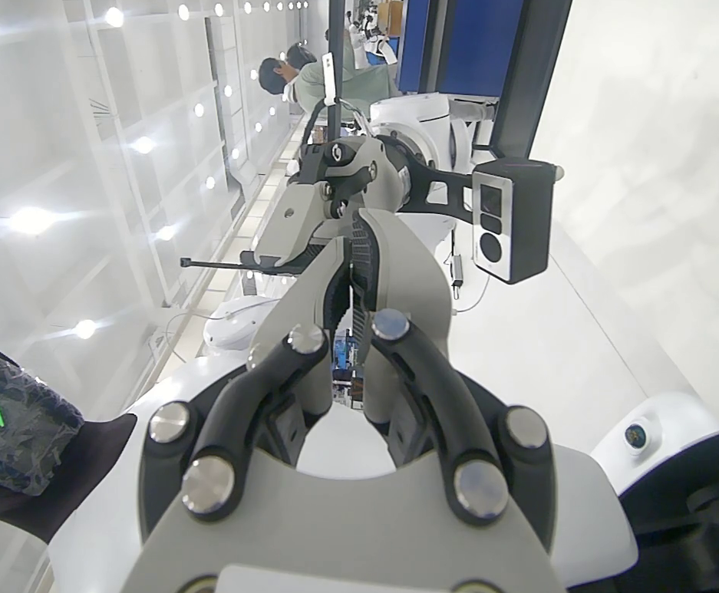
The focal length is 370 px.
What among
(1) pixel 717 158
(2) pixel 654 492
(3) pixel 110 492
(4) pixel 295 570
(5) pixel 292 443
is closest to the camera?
(4) pixel 295 570

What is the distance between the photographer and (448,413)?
7.4 cm

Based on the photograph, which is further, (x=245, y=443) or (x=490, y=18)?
(x=490, y=18)

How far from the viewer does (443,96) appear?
12.56 inches

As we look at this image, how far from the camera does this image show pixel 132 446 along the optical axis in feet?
1.297

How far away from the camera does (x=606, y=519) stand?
47.6 cm

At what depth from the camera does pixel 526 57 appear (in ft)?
3.906

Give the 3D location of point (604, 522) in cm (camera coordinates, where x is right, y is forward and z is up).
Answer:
(29.2, 47.2, -26.6)

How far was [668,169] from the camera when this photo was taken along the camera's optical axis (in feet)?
1.206

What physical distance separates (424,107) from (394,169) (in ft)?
0.358

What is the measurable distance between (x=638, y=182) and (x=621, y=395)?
3.717 ft

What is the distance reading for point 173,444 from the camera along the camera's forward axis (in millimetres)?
73

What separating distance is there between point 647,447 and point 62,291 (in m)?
4.679

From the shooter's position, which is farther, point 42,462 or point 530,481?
point 42,462

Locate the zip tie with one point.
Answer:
(229, 264)

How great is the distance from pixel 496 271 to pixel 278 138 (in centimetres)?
792.6

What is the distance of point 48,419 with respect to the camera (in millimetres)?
413

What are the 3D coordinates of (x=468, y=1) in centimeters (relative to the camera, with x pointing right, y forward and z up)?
(43.9, 124.9, 112.7)
